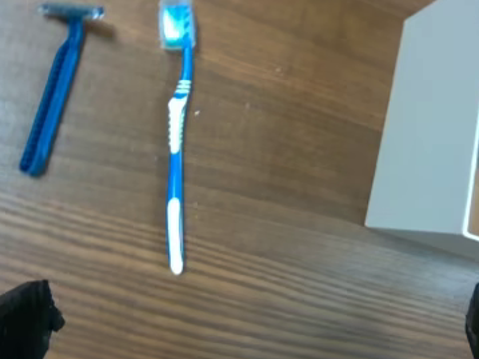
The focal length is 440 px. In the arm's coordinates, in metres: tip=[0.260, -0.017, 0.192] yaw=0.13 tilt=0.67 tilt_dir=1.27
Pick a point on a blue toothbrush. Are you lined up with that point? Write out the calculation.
Blue toothbrush: pixel (176, 7)
Where the gripper would land, going straight down: (164, 243)
Offset right in the image ≈ 0.001 m
Offset up in the image ≈ 0.160 m
Image right, in the arm's axes = (cos(yaw), sin(yaw)) = (cos(0.13), sin(0.13)) = (0.992, 0.130)
Image up, in the arm's axes = (-sin(yaw), cos(yaw)) = (-0.130, 0.992)
Move = offset right * image right + offset up * image up = 0.001 * (0.992, 0.130) + 0.160 * (-0.130, 0.992) = (-0.020, 0.159) m
Target = tip + move = (0.260, -0.017) + (-0.020, 0.159) = (0.240, 0.142) m
Length of the move = sqrt((-0.020)^2 + 0.159^2) = 0.160 m
Lined up (within 0.02 m)? 0.160 >= 0.02, so no
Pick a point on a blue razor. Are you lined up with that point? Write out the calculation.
Blue razor: pixel (76, 14)
Where the gripper would land, going straight down: (164, 243)
Offset right in the image ≈ -0.063 m
Offset up in the image ≈ 0.145 m
Image right, in the arm's axes = (cos(yaw), sin(yaw)) = (cos(0.13), sin(0.13)) = (0.992, 0.130)
Image up, in the arm's axes = (-sin(yaw), cos(yaw)) = (-0.130, 0.992)
Move = offset right * image right + offset up * image up = -0.063 * (0.992, 0.130) + 0.145 * (-0.130, 0.992) = (-0.081, 0.136) m
Target = tip + move = (0.260, -0.017) + (-0.081, 0.136) = (0.179, 0.119) m
Length of the move = sqrt((-0.081)^2 + 0.136^2) = 0.158 m
Lined up (within 0.02 m)? 0.158 >= 0.02, so no
